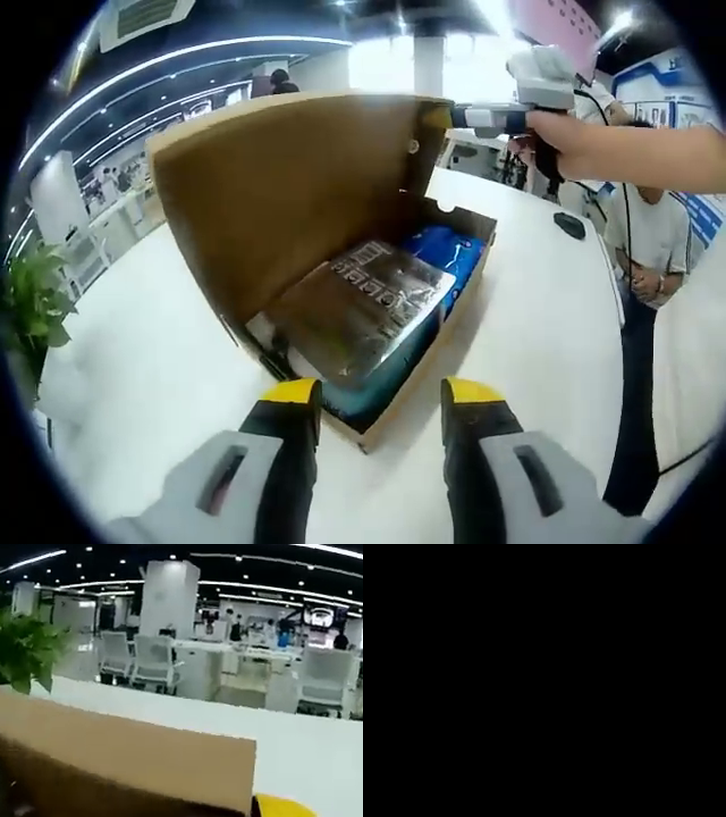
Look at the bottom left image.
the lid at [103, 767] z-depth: 14 centimetres.
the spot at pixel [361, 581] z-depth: 414 centimetres.
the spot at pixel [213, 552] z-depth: 468 centimetres.
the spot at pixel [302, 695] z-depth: 198 centimetres.
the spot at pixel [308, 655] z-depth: 189 centimetres.
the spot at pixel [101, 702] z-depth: 89 centimetres.
